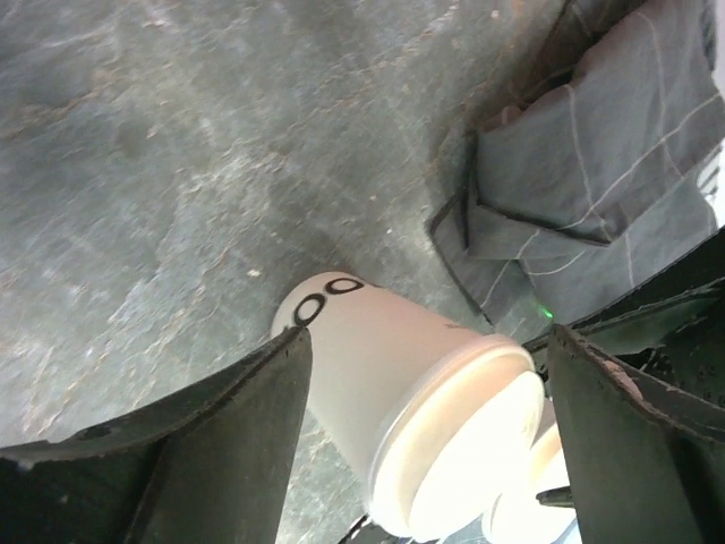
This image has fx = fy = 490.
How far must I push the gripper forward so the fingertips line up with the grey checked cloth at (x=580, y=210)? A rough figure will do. 15 cm.
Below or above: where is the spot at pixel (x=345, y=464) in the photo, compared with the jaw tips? Below.
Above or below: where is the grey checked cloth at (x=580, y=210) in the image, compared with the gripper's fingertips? Above.
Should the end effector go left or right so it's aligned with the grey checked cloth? Right.
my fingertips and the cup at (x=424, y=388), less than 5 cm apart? Yep.
